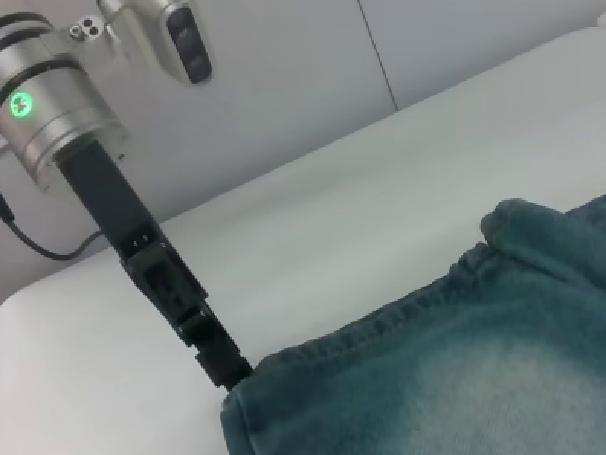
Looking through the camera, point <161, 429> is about 20.2 inches away.
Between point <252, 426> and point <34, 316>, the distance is 13.1 inches.
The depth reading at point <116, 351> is 24.8 inches.
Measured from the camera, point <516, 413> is 15.9 inches away.
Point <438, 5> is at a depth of 34.3 inches.
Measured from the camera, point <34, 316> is 29.6 inches away.
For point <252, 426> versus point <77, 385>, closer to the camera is point <252, 426>.
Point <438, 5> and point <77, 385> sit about 19.3 inches from each other.
